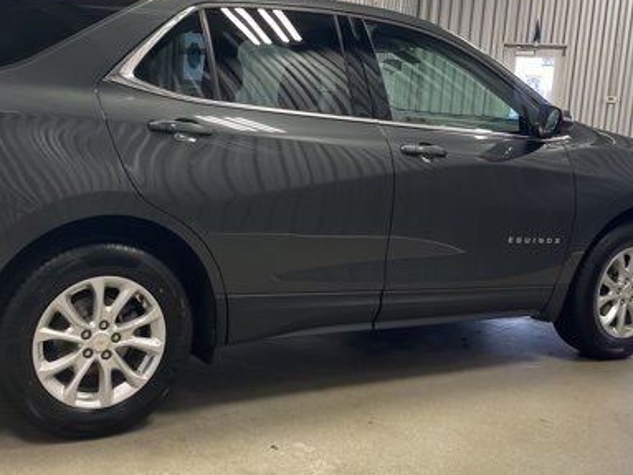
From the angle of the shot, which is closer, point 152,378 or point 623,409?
point 152,378

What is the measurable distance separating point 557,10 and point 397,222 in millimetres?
11644

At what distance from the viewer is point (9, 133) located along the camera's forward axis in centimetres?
238

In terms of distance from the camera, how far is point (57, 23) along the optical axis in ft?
8.39

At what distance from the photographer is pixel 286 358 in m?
3.75

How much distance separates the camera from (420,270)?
10.8ft

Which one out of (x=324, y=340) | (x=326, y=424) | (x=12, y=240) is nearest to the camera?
(x=12, y=240)

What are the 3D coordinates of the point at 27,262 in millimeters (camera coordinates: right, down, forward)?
(-911, 79, 2497)

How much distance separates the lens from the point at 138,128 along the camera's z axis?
2.58 meters

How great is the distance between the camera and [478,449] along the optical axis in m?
2.95

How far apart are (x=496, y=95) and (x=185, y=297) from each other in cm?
167

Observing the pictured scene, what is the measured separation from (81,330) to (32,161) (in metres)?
0.57

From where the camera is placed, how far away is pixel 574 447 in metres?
3.03

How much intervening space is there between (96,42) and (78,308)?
87 cm

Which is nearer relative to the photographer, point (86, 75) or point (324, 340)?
point (86, 75)

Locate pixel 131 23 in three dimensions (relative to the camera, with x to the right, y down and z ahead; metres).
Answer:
(-0.62, -0.71, 2.65)

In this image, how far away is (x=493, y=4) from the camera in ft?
45.6

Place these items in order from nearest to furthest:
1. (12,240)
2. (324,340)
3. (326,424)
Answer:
(12,240), (326,424), (324,340)

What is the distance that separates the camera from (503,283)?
356 cm

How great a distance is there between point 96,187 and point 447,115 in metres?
1.61

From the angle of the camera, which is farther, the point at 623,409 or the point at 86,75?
the point at 623,409

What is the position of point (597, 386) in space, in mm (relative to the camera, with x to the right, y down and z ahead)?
(1242, 658, 3701)

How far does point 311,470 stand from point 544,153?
177 cm
